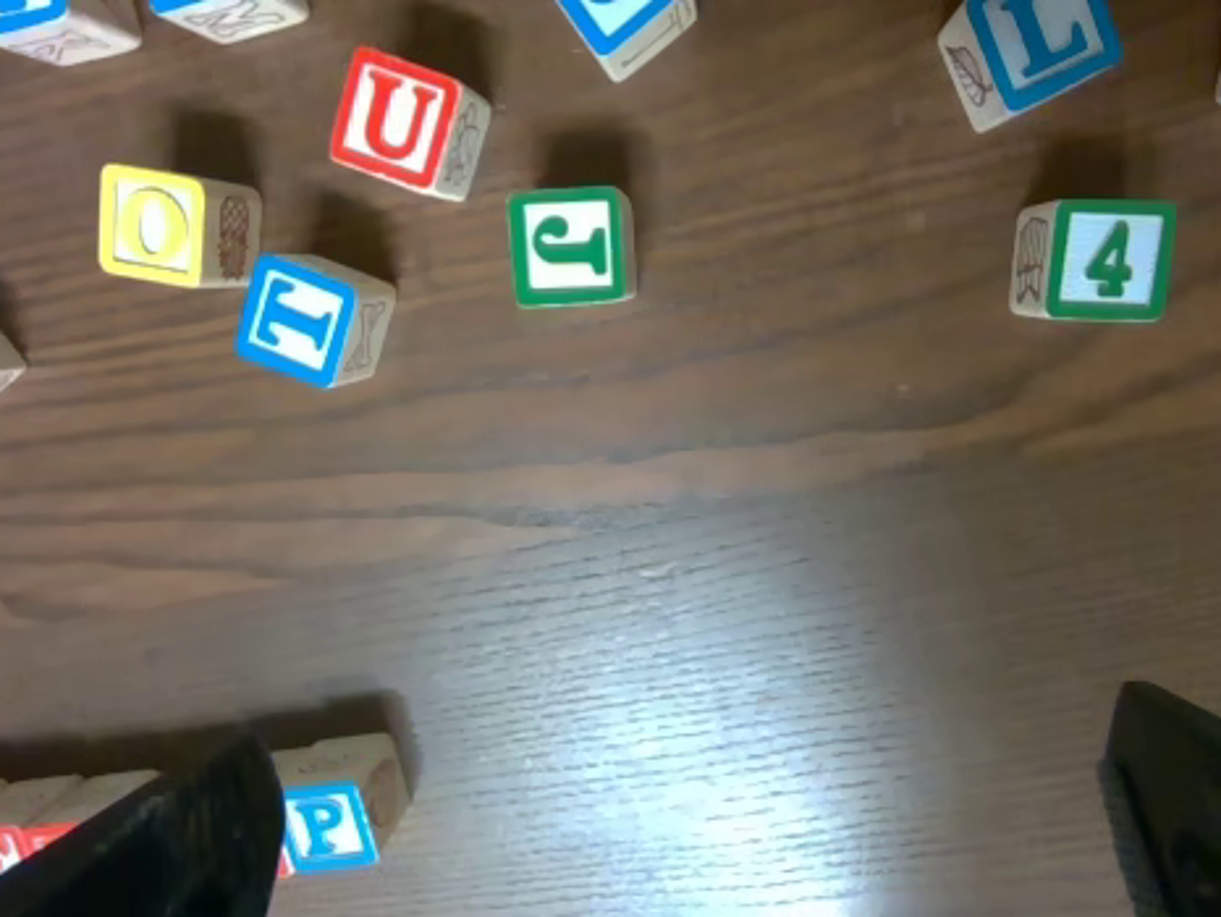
- Which side of the yellow cube @ (x=182, y=221) is the inner side, facing the green-lettered cube @ (x=572, y=224), in the image, left or right?
= right
- After swapping the positions of the yellow cube @ (x=182, y=221) and the green-lettered cube @ (x=572, y=224) in an editor, which side of the yellow cube @ (x=182, y=221) is the green-lettered cube @ (x=572, y=224) on, left or right?
= left
